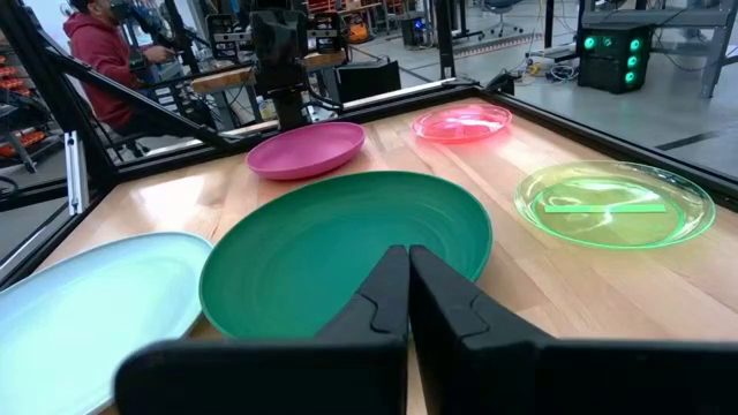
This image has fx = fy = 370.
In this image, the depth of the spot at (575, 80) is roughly 3.676 metres.
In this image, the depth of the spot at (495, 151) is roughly 0.518 metres.
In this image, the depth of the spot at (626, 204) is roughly 0.365 metres.
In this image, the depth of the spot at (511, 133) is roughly 0.564 metres.
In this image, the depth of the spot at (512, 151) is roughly 0.509 metres.
